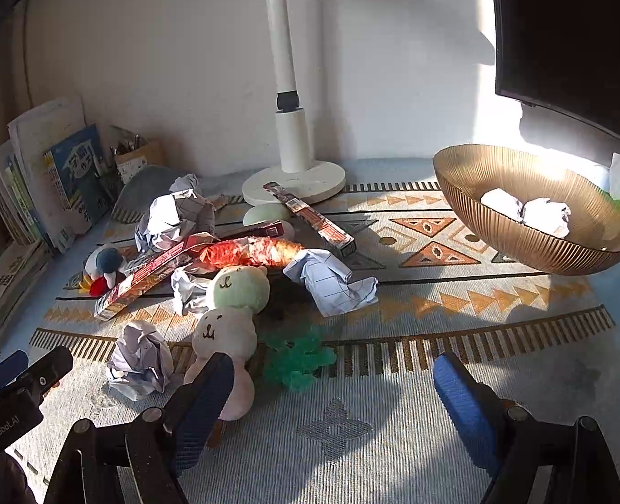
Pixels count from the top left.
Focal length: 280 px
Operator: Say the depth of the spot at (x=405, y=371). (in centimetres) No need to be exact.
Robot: Roughly 17 centimetres.
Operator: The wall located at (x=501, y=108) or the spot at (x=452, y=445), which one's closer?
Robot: The spot at (x=452, y=445).
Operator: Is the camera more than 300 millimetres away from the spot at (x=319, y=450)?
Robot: No.
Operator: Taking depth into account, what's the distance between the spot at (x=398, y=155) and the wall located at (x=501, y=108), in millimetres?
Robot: Roughly 234 millimetres.
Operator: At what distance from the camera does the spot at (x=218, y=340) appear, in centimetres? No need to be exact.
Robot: Roughly 16 centimetres.
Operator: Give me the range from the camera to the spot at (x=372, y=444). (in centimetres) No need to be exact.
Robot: Roughly 13 centimetres.
